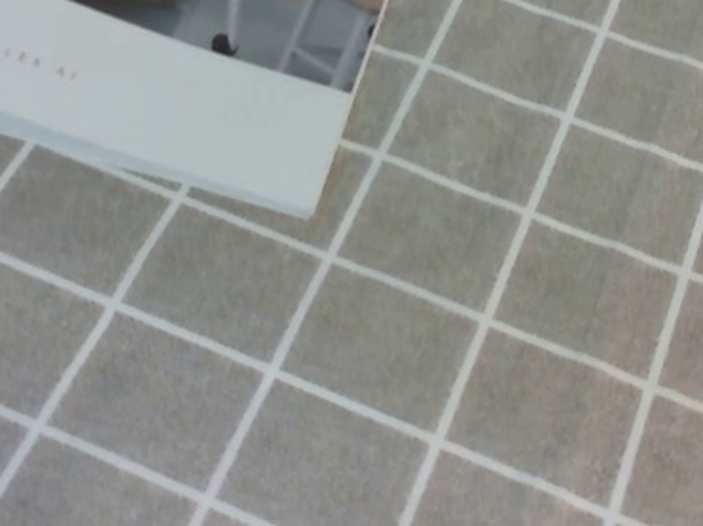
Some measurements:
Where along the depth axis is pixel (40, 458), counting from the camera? 29.3 centimetres
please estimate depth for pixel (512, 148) 35.0 centimetres
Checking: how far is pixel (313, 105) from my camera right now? 34.9 centimetres
